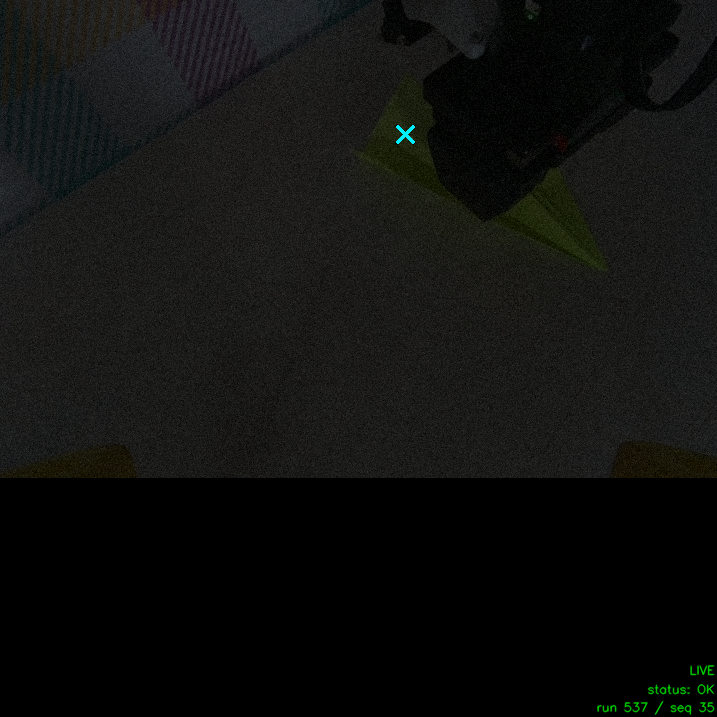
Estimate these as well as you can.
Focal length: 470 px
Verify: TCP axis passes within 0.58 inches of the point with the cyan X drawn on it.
no
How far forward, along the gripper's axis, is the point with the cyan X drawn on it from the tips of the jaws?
11.7 inches
